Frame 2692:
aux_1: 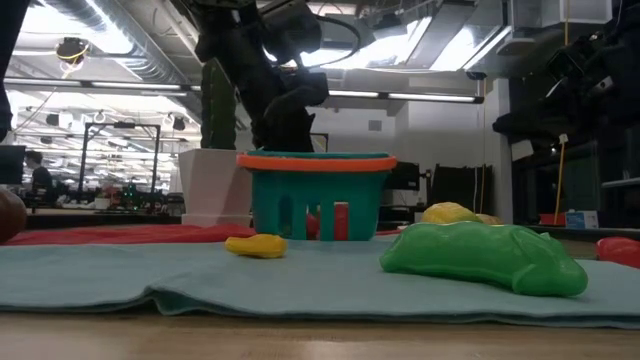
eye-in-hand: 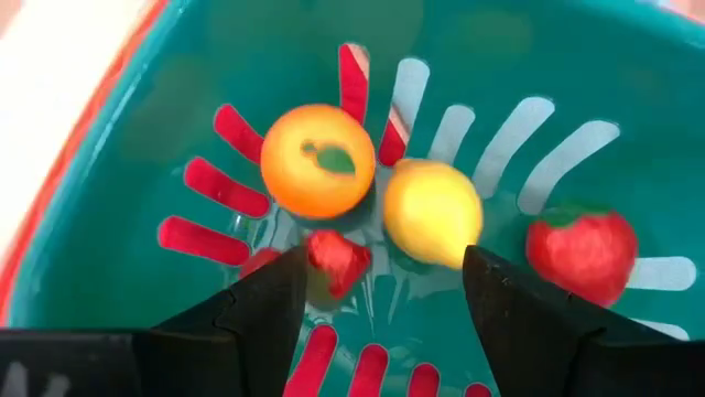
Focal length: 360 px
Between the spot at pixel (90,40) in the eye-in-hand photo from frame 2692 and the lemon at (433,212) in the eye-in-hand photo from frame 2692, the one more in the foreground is the lemon at (433,212) in the eye-in-hand photo from frame 2692.
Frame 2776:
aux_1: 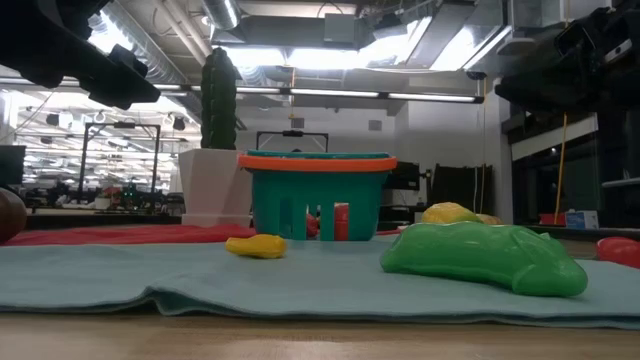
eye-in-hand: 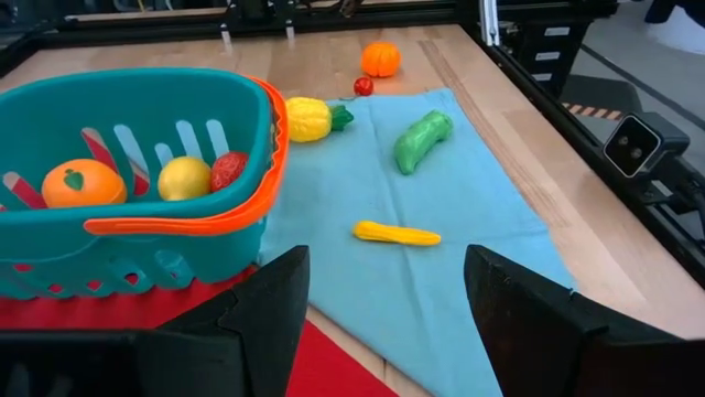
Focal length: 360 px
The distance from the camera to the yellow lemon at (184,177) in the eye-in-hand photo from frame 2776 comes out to 28.6 centimeters.
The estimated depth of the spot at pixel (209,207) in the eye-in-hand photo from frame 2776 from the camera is 18.2 centimeters.
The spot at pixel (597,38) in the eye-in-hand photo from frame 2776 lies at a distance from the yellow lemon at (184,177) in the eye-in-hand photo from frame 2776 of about 355.4 centimeters.
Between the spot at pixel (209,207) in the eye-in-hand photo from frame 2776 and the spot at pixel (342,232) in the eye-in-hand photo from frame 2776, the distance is 12.5 centimeters.
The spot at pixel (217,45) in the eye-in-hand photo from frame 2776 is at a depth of 58.7 centimeters.
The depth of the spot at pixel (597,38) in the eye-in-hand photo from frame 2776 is 284.7 centimeters.
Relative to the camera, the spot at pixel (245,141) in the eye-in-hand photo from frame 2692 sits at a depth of 17.5 centimeters.
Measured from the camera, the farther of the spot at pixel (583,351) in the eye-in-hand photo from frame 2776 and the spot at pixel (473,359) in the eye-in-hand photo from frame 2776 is the spot at pixel (473,359) in the eye-in-hand photo from frame 2776.
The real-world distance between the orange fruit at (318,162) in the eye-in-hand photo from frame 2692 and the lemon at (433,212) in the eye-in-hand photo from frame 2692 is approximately 5.1 centimeters.
